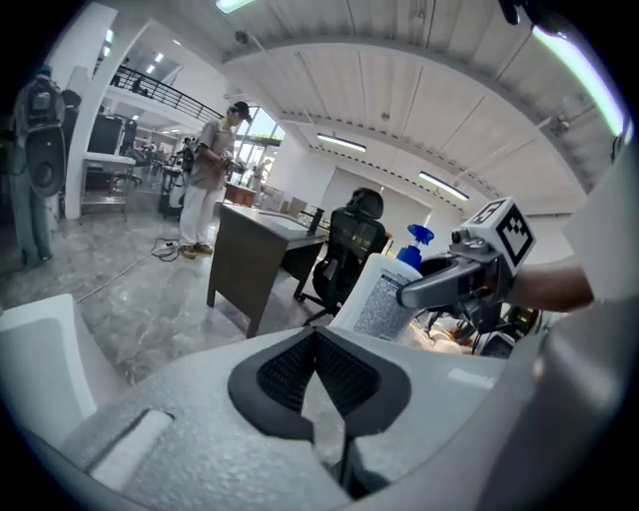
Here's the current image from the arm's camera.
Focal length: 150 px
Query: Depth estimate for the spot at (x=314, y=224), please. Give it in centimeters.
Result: About 101.8 centimeters
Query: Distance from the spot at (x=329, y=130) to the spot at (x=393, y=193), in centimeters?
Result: About 273.5 centimeters
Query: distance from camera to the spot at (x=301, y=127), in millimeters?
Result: About 3487 millimeters
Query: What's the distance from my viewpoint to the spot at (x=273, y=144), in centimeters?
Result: About 523.7 centimeters
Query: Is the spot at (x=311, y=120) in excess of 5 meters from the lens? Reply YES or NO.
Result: NO
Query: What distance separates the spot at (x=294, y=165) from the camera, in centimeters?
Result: About 500.5 centimeters
